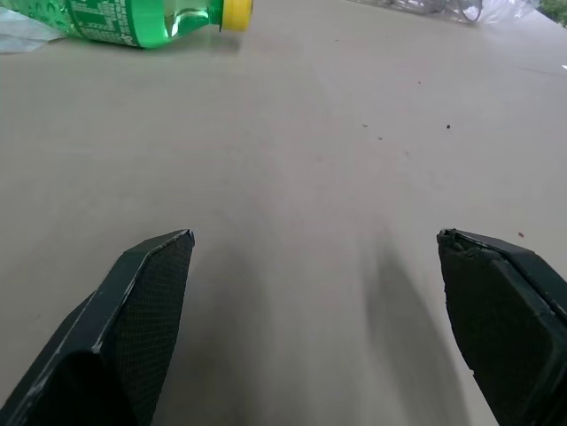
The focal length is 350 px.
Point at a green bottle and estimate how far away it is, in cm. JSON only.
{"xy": [133, 22], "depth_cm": 17.8}
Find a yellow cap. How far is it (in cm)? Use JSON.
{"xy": [241, 13], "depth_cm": 19.4}
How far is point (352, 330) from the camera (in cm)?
10.2
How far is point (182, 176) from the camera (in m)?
0.136
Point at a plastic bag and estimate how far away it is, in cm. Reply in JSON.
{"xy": [22, 33], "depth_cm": 17.9}
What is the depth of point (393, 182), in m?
0.154
